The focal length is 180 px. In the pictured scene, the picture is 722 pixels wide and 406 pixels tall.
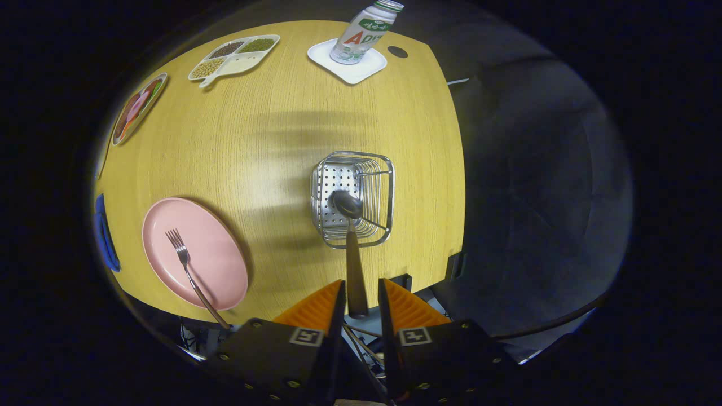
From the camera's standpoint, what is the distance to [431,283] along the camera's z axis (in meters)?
0.413

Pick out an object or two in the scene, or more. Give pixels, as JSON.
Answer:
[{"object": "wire holder", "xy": [340, 177]}]

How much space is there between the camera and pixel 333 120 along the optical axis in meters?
0.258

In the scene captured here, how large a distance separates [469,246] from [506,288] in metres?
0.372

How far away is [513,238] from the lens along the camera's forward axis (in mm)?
618

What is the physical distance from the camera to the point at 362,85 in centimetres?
26.6

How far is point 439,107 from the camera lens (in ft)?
1.119

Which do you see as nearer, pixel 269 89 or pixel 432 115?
pixel 269 89

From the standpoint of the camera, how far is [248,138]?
0.689 ft

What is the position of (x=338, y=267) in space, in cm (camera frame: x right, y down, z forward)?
(-4.6, 11.1, 29.8)

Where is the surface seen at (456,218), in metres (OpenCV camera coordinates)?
(0.214, 0.022, 0.403)

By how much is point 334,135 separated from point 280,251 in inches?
8.73

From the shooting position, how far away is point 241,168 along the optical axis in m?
0.214

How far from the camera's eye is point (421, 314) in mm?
85

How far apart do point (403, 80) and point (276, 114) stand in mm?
274

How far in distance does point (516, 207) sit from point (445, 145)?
497 millimetres

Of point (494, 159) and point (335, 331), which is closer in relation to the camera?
point (335, 331)
